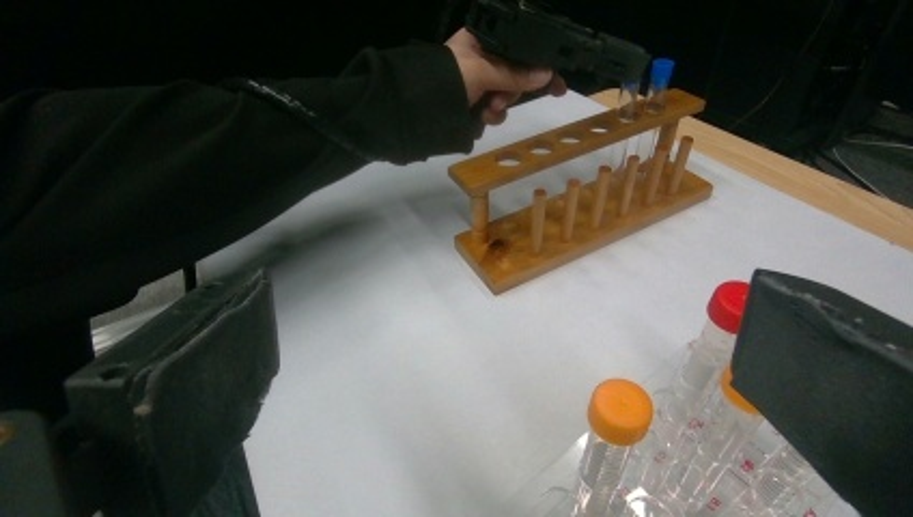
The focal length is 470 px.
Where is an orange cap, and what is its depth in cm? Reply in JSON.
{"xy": [619, 414], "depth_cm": 15.9}
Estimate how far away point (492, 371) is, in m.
0.316
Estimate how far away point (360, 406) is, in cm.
30.3
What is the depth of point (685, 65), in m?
1.441
